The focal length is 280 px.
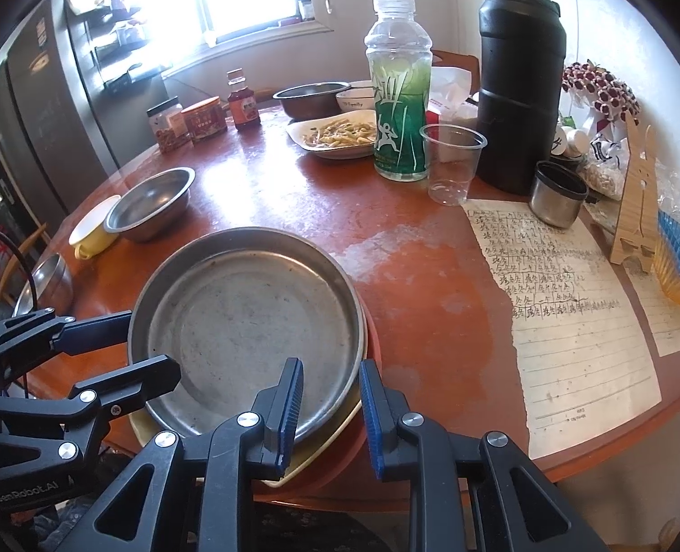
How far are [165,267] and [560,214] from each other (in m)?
0.35

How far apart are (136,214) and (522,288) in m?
0.48

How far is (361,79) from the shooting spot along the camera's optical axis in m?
1.15

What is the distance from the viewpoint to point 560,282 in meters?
0.19

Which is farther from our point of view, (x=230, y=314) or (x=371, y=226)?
(x=371, y=226)

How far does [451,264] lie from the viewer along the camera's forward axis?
218 millimetres

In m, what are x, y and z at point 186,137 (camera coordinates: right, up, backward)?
(-0.403, 0.378, -0.593)

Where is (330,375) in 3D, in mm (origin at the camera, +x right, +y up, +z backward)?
(-5, -52, -138)

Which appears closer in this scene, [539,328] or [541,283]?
[539,328]

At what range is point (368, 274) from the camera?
22.1cm

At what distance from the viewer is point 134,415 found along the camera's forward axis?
104mm

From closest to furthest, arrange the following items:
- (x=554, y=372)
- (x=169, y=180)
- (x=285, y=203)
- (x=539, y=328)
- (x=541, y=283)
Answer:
(x=554, y=372), (x=539, y=328), (x=541, y=283), (x=285, y=203), (x=169, y=180)

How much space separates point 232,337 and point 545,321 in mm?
225

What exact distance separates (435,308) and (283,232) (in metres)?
0.12

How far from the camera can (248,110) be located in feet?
1.69

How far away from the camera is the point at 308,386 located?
136 millimetres

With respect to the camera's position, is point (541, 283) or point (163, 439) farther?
point (541, 283)

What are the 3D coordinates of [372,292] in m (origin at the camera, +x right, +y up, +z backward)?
(0.025, -0.012, -0.209)

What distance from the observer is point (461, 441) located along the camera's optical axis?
6.8cm

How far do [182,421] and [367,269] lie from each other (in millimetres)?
173

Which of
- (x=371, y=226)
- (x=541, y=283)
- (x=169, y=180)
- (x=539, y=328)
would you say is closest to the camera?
(x=539, y=328)

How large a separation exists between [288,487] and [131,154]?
138.5cm

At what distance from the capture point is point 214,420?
4.77 inches
